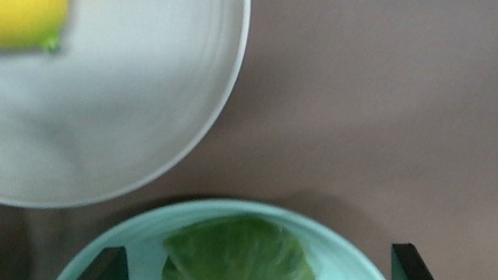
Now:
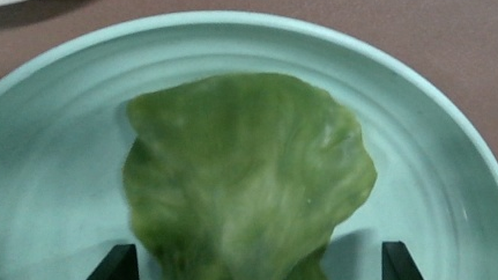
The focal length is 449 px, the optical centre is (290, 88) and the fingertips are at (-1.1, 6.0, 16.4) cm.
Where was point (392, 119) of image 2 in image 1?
[320, 245]
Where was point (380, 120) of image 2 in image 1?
[317, 242]
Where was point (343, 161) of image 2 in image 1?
[291, 270]
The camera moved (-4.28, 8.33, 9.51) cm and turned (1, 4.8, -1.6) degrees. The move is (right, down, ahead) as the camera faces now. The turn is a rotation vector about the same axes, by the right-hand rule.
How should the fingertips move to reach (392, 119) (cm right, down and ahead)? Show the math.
In image 1: (320, 245)
Lens distortion: small
With the camera's turn undone = (320, 245) rotated by (-1, -4.8, 1.6) degrees = (278, 254)
Parallax in y = 254 − 119 = 135 px
Pixels from centre = 254 − 88 = 166 px
Depth = (focal length × move down − pixels from centre × move ahead) ÷ parallax = (449 × 8.33 − 166 × 9.51) ÷ 135 = (3740.17 − 1578.66) ÷ 135 = 2161.51 ÷ 135 = 16.0 cm
Right of the camera = (x − centre x) × depth ÷ focal length = (392 − 290) × 16.0 ÷ 449 = 3.6 cm
Down from the camera = (y − centre y) × depth ÷ focal length = (119 − 88) × 16.0 ÷ 449 = 1.1 cm
From the fingertips = (right, down, depth) − fingertips = (3.6, 1.1, 16.0) − (-1.1, 6.0, 16.4) = (4.7, -4.9, -0.4) cm
If I closed now, would that point be between the fingertips? no
